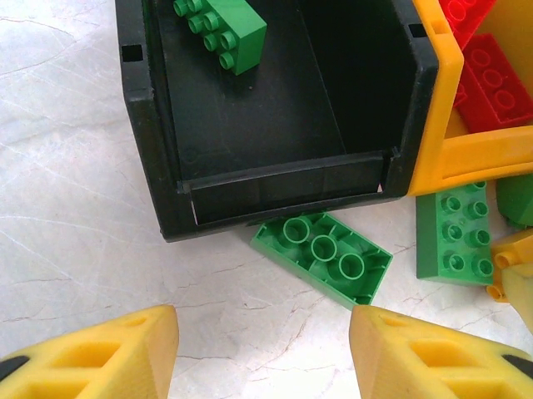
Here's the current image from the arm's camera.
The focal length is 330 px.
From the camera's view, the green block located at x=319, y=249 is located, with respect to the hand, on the right.
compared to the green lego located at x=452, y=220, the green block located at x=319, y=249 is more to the left in this shot.
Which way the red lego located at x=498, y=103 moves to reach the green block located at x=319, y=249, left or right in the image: left.
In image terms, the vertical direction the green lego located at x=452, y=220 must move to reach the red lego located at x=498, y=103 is up.
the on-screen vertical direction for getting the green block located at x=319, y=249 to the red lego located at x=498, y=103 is up
